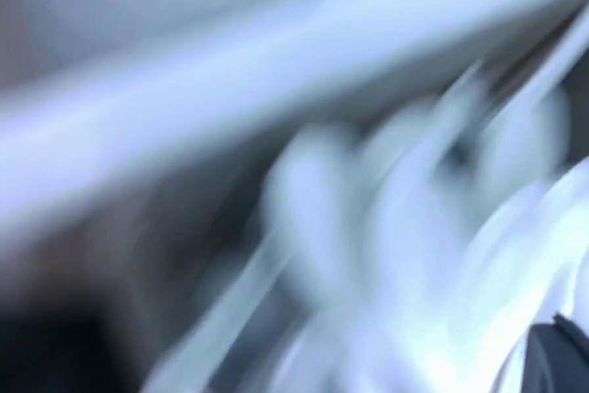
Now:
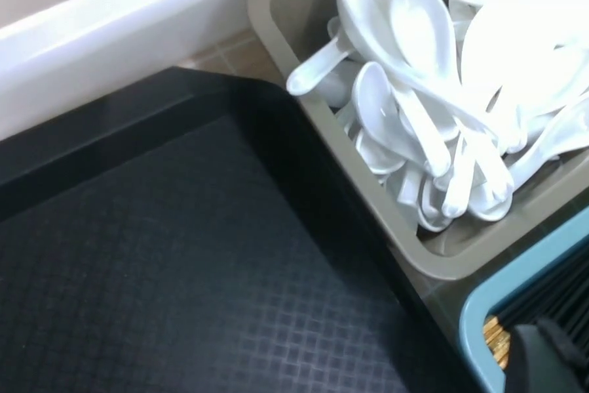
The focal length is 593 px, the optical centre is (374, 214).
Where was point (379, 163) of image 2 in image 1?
out of view
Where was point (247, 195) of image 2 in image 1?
out of view
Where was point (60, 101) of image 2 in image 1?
out of view
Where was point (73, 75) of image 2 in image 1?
out of view
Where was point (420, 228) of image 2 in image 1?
out of view
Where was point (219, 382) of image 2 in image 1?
out of view
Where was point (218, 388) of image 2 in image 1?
out of view
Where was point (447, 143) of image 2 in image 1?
out of view
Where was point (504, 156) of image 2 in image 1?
out of view
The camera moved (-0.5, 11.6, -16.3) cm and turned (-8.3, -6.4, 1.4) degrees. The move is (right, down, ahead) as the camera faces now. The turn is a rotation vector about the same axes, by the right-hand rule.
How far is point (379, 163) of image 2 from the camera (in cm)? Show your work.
In image 1: out of view, so can't triangulate
Depth ~ 41.2 cm
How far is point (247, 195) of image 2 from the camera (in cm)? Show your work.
In image 1: out of view, so can't triangulate
Depth ~ 43.4 cm
